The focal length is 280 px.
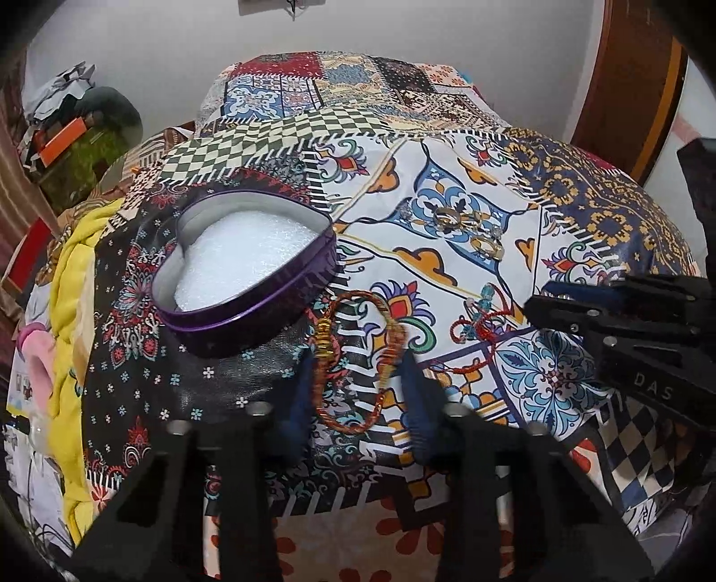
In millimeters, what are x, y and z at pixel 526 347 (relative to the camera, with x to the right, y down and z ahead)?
(92, 32, 130)

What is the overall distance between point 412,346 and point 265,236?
10.0cm

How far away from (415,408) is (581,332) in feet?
0.33

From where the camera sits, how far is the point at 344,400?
11.0 centimetres

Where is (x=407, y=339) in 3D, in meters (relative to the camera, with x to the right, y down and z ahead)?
(0.024, 0.025, 0.134)

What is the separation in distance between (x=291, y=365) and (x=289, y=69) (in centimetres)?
72.1

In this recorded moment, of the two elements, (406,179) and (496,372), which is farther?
(406,179)

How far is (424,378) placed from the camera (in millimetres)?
100

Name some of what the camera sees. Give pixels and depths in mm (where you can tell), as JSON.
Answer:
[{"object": "patchwork cloth", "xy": [581, 215], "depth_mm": 172}, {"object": "purple heart-shaped tin", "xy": [250, 278]}, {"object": "woven orange cord bracelet", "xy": [353, 357]}, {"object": "gold knot charm", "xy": [323, 338], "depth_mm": 132}]

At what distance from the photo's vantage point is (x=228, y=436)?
0.206 feet

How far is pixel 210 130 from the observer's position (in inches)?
14.81

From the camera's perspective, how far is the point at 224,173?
218 millimetres

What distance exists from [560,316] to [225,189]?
0.26 meters

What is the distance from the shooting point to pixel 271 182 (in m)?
0.21

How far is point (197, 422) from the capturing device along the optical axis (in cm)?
10.0

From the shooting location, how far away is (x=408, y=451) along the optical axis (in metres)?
0.10

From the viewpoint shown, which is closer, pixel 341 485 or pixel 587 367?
pixel 341 485

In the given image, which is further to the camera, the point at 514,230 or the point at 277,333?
the point at 514,230
